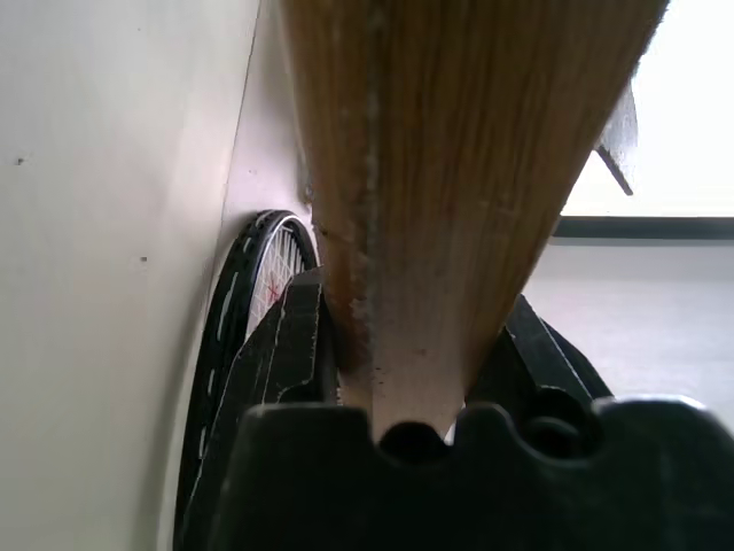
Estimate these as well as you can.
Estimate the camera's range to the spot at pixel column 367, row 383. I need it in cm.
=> Somewhere near 8.1 centimetres.
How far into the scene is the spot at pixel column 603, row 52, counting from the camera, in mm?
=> Depth: 50 millimetres.
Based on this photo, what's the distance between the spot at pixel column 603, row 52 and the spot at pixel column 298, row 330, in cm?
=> Looks like 5.5 centimetres.
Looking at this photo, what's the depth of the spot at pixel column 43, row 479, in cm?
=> Around 10.1 centimetres.
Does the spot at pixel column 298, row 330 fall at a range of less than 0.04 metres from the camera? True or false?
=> False.
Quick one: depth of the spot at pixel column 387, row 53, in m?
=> Maybe 0.048 metres.
